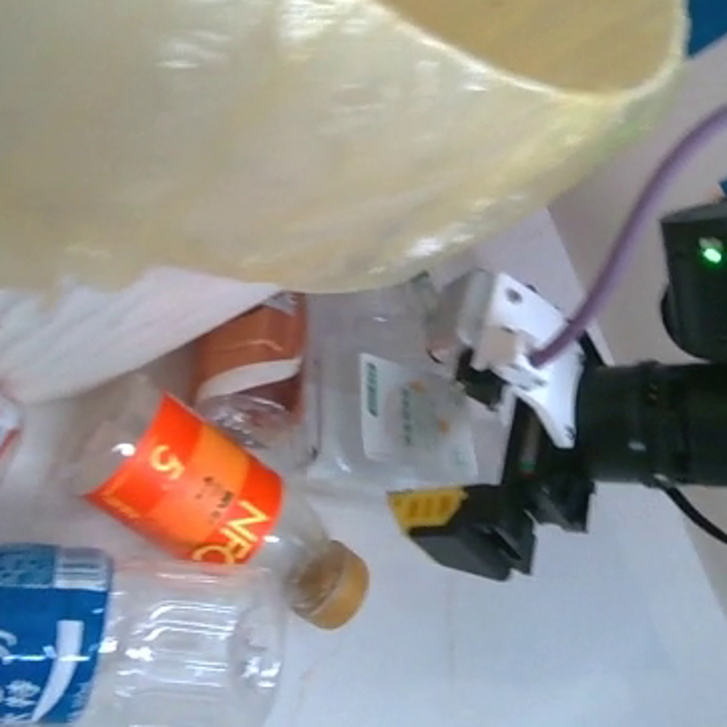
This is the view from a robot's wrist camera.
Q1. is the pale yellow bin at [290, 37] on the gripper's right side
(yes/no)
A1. No

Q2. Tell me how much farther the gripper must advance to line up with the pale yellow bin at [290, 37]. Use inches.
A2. The pale yellow bin at [290, 37]: 2.6 inches.

